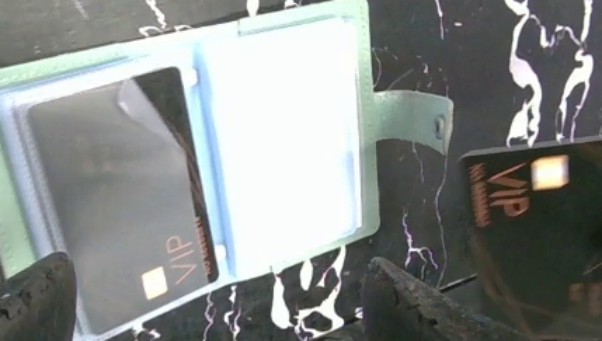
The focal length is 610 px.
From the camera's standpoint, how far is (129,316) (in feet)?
0.71

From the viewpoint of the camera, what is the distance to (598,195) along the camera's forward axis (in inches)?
8.09

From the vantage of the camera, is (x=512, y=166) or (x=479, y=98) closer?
(x=512, y=166)

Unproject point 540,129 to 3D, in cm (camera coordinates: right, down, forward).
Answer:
(12.5, -2.1, 33.9)

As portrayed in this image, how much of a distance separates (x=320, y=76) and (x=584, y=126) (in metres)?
0.19

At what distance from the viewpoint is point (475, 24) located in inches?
11.55

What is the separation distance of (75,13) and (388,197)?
0.16 meters

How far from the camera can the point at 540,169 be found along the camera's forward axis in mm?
205

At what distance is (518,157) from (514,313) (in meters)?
0.06

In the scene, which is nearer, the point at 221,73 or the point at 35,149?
the point at 35,149

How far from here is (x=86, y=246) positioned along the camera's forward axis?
0.20 m

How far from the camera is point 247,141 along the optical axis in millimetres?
231

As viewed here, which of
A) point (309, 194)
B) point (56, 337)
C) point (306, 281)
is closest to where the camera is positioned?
point (56, 337)

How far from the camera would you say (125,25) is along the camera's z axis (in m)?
0.20

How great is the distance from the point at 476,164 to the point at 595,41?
182 mm

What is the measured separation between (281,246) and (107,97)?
10.0 centimetres

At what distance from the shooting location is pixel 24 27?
0.19 m

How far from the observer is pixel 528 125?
33.2cm

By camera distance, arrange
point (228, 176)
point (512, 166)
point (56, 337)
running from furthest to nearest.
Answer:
1. point (228, 176)
2. point (512, 166)
3. point (56, 337)

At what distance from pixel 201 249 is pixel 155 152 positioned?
0.04 m

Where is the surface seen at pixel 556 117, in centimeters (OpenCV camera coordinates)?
(13.5, -2.8, 34.3)

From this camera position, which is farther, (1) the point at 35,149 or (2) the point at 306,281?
(2) the point at 306,281

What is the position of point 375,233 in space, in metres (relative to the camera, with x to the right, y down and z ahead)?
(0.034, 0.030, 0.293)
